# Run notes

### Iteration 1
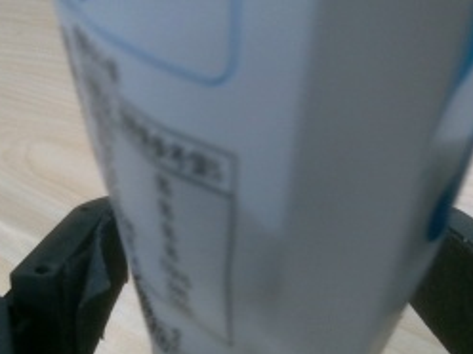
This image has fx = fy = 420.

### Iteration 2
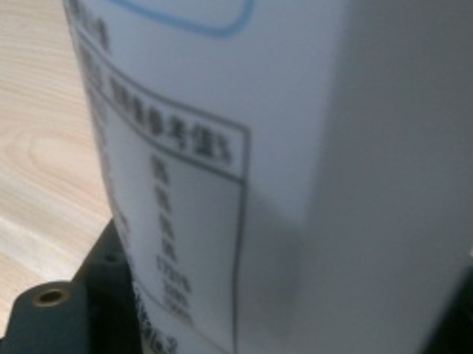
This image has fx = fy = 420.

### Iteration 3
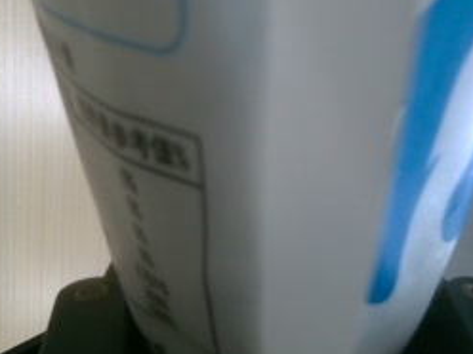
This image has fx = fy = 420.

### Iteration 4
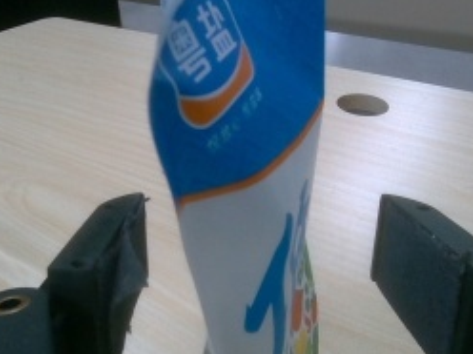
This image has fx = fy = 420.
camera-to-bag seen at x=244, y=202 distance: 7.8 cm
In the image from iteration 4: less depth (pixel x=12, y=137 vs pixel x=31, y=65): pixel x=12, y=137
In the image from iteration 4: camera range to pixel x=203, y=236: 8.0 cm
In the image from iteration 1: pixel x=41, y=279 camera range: 6.3 cm
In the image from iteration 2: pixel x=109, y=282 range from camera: 7.3 cm
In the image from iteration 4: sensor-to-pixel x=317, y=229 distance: 27.4 cm
